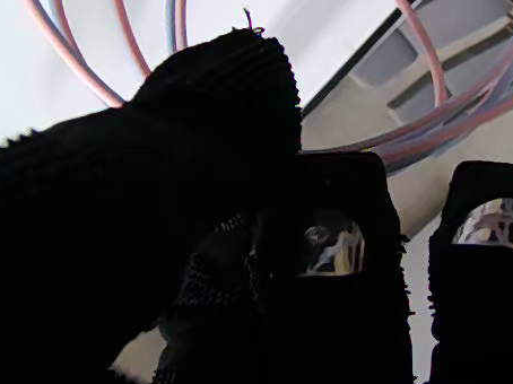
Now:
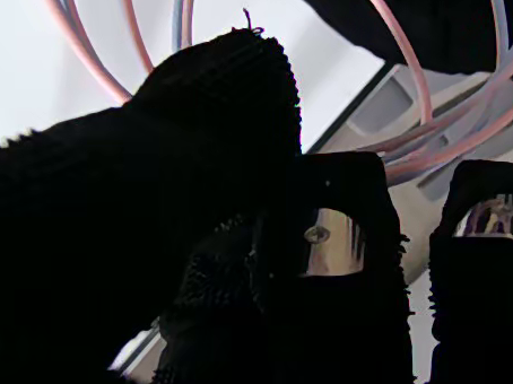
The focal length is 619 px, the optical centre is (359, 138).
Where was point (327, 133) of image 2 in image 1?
[326, 87]
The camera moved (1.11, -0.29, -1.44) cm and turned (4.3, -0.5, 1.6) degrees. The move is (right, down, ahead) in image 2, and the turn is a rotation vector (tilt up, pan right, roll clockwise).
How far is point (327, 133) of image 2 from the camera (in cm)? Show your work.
Match in image 1: (326, 87)
Lens distortion: small
Without the rotation = (326, 87) rotated by (-4.3, 0.5, -1.6) degrees = (331, 134)
Shift in x = 331 - 327 = 4 px, too small to triangulate
Depth by eye ≈ 104.3 cm
